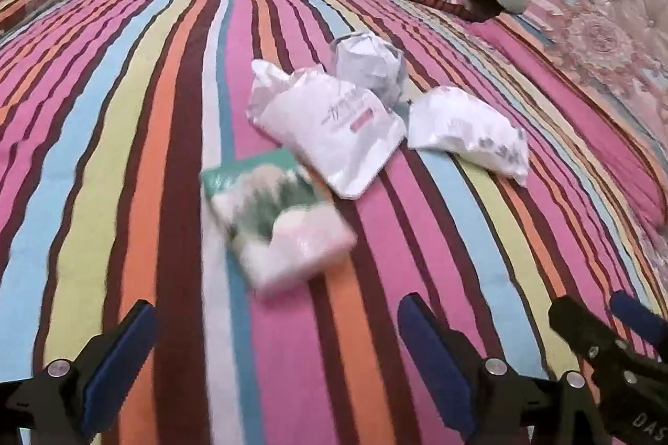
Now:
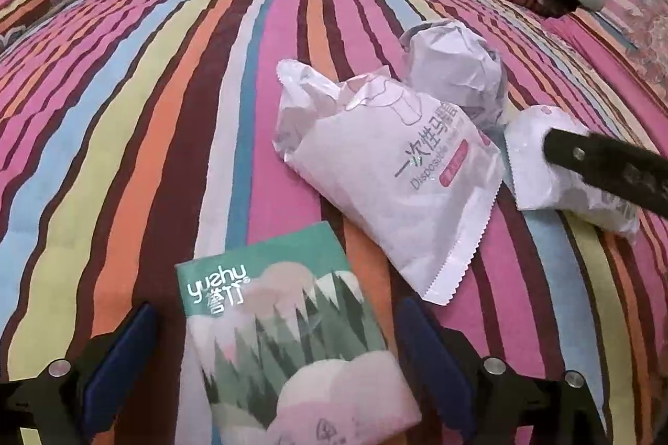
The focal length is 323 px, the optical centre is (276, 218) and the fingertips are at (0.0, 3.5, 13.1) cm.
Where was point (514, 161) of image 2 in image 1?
[411, 122]
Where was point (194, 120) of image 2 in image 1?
[186, 103]
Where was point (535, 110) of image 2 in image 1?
[435, 90]
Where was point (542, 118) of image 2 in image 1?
[440, 95]
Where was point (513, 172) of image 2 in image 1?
[409, 129]
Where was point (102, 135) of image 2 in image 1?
[115, 113]
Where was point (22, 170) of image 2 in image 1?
[45, 139]
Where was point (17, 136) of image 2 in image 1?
[32, 116]
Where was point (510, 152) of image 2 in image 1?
[410, 118]
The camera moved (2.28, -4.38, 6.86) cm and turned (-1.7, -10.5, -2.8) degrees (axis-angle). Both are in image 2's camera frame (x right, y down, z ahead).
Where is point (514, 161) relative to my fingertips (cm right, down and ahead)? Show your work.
Match in image 1: (411, 122)
Lens distortion: large, but it has little effect on this depth
Without the rotation = (411, 122) rotated by (1.7, 10.5, 2.8) degrees = (495, 110)
Shift in y = 110 - 161 = -51 px
Pixels from centre = 110 - 218 = -108 px
Depth = (focal length · move down - pixels from centre · move ahead) / shift = (323 · (-4.38) - (-108) · 6.86) / (-51) = (-1414.74 - (-740.88)) / (-51) = -673.86 / (-51) = 13.2 cm
Right of the camera ≈ 12.3 cm
Down from the camera ≈ -3.0 cm
Offset = (right, down, depth) - fingertips = (12.3, -3.0, 13.2) - (0.0, 3.5, 13.1) = (12.3, -6.5, 0.1) cm
Between the fingers? no
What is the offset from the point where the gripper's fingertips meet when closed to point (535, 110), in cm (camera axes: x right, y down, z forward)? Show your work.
Match in image 1: (435, 90)
Lens distortion: too large to triangulate
Depth ≈ 14.5 cm
Right of the camera ≈ 16.1 cm
Down from the camera ≈ -6.8 cm
Offset = (right, down, depth) - fingertips = (16.1, -6.8, 14.5) - (0.0, 3.5, 13.1) = (16.1, -10.3, 1.4) cm
Between the fingers? no
